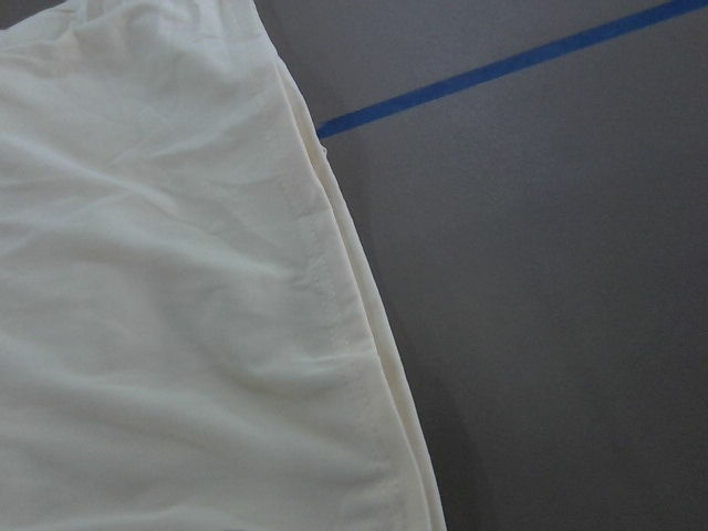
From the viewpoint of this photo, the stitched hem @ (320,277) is 9.9 in away.
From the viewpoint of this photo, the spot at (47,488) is 9.6 in away.
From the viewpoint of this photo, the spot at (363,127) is 11.1 in away.
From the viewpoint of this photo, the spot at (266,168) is 10.6 in away.
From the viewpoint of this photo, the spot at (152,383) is 9.8 in away.
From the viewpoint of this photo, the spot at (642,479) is 8.1 in away.
